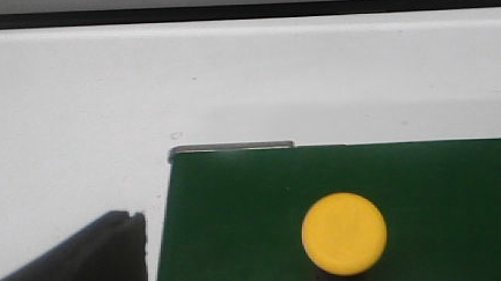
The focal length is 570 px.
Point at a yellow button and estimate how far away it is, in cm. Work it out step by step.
Position in the image: (344, 227)
Endpoints: (302, 234), (385, 234)
Span in pixels = 385 - 302 = 83 px
Real span ≈ 3.9 cm
Depth = focal length · real span / span in pixels = 570 · 3.9 / 83 = 26.8 cm
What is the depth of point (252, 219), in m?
0.338
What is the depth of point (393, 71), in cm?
47.7
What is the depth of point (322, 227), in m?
0.268
